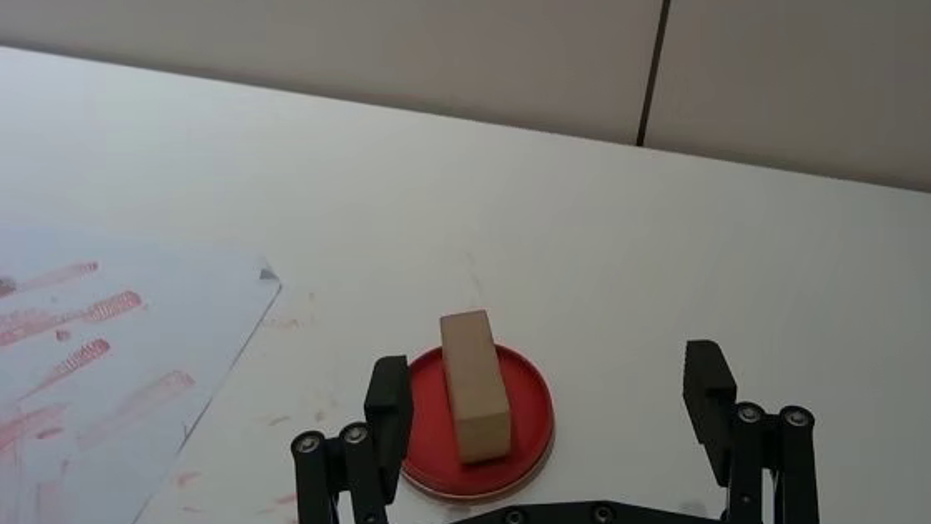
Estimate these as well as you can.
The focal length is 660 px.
What is the true length of the stamp near column 474, row 383, not its size in pixels?
A) 5.3 centimetres
B) 3.0 centimetres
C) 9.6 centimetres

A)

How far apart are the disc near column 526, row 410 and the stamp near column 474, row 383 in real space, point to point?
A) 8.4 centimetres
B) 16.9 centimetres
C) 4.2 centimetres

C)

open gripper how much for the stamp near column 474, row 383?

1.9 centimetres

